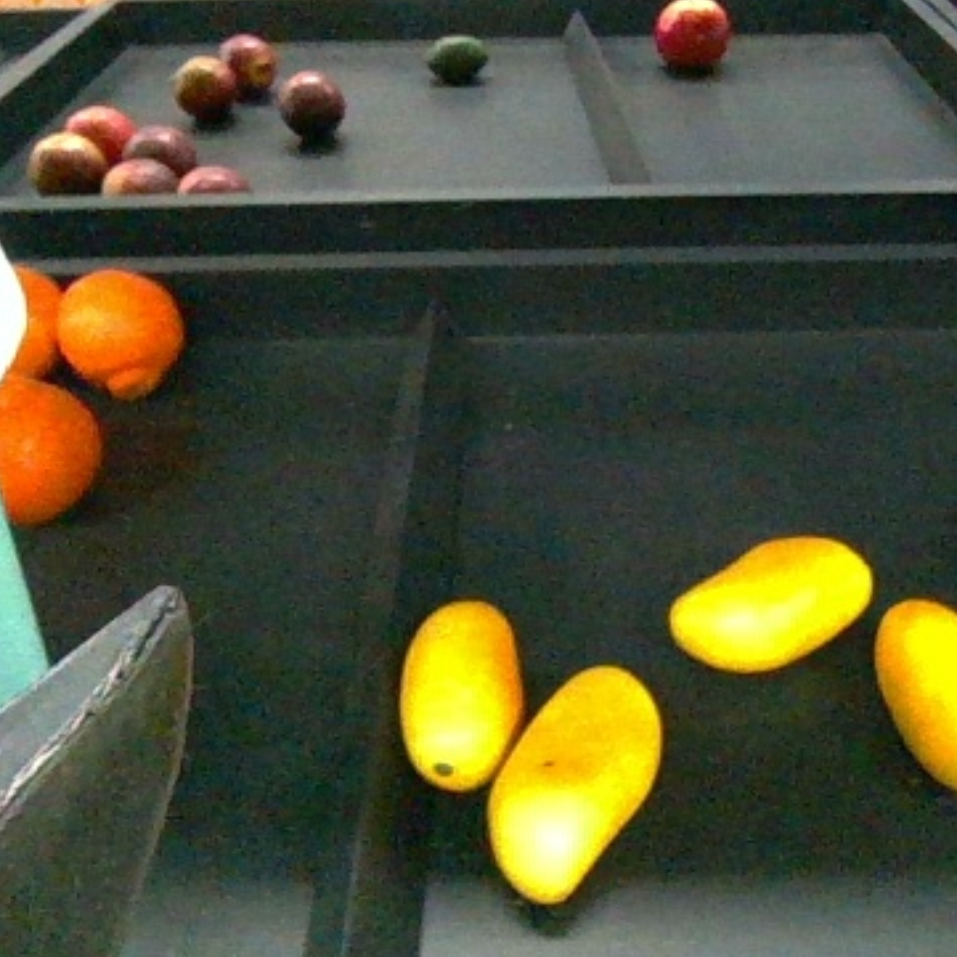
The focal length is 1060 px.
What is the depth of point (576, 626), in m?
0.631
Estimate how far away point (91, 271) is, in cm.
87.3
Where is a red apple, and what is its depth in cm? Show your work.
Pixel: (690, 33)
Edge pixels: (653, 35), (732, 35)
Span in pixels = 732 - 653 = 79 px
Real span ≈ 10.7 cm
Depth = focal length * real span / span in pixels = 1060 * 10.7 / 79 = 143.6 cm
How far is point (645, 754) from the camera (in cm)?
51.7
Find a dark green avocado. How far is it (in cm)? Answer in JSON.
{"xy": [457, 59], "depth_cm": 142.8}
